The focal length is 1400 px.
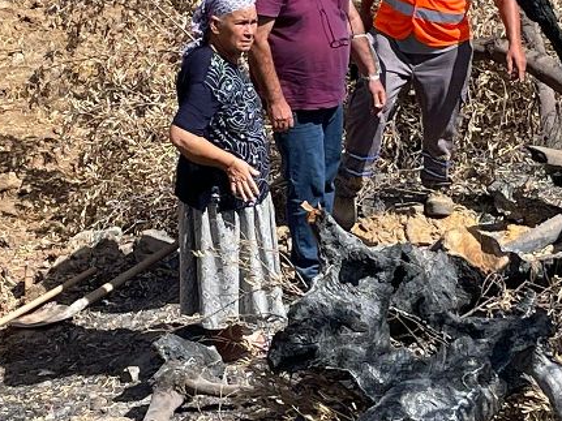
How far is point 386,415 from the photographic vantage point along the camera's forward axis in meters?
3.46

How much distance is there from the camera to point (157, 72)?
751 centimetres

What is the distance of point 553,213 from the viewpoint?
651cm

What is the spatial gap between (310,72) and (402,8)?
0.87 meters

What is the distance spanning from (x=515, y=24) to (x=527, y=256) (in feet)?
4.66

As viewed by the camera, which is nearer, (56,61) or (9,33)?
(56,61)

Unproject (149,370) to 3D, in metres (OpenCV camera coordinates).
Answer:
(-0.53, 0.64, 5.68)

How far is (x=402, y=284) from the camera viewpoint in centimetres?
408

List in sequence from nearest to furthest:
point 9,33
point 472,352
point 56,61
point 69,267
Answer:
point 472,352, point 69,267, point 56,61, point 9,33

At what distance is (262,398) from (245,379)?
3.56 feet

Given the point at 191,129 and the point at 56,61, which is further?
the point at 56,61

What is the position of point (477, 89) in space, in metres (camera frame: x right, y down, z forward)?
(1.03, -0.63, 7.26)

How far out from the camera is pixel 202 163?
4949 mm

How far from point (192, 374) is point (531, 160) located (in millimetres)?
2755

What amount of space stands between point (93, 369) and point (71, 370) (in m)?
0.11

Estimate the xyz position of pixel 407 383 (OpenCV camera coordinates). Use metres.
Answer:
(0.32, 0.44, 3.58)

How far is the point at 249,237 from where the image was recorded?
5117 mm

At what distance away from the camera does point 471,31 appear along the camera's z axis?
6911 millimetres

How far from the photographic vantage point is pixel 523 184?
22.4 ft

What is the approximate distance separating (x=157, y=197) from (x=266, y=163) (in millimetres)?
2156

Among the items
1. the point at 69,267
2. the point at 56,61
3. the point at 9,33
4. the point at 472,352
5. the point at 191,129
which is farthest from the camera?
the point at 9,33

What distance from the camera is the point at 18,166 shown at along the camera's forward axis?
27.0ft

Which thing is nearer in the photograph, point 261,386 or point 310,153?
point 261,386
